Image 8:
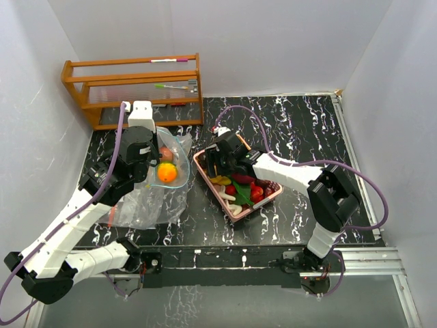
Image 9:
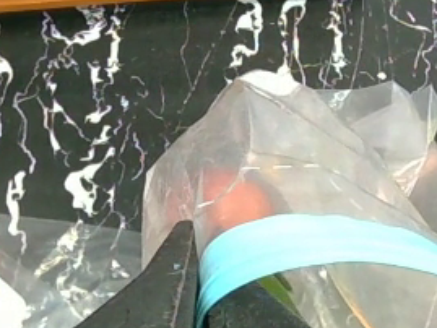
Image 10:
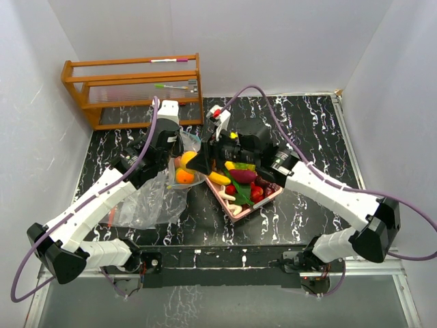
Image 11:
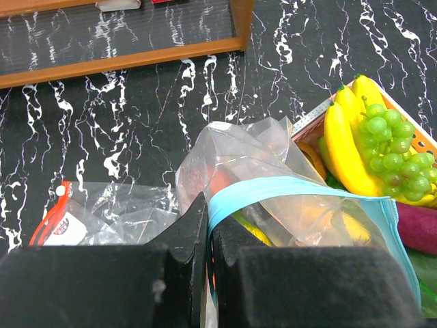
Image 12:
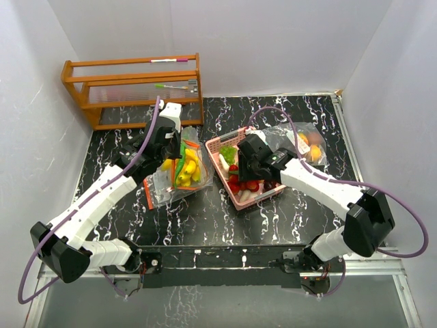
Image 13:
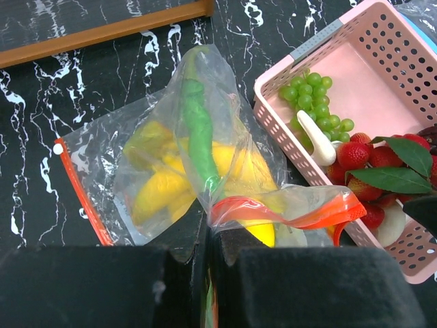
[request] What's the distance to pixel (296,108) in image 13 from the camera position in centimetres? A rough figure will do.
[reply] 38 cm
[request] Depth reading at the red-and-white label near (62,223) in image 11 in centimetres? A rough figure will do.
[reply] 37 cm
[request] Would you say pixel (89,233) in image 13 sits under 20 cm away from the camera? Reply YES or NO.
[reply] NO
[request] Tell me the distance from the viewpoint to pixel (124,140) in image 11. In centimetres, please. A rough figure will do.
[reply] 44 cm
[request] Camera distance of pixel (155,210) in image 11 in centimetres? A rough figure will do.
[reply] 41 cm
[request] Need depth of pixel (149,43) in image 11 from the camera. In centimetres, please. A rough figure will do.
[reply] 47 cm
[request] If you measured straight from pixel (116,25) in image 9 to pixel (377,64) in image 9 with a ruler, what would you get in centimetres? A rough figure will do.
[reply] 23 cm
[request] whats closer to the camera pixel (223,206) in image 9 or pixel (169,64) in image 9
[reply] Pixel (223,206) in image 9
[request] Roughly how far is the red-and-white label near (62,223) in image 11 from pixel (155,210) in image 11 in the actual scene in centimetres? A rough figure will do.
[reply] 13 cm
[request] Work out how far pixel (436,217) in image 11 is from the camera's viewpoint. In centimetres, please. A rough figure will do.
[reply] 28 cm
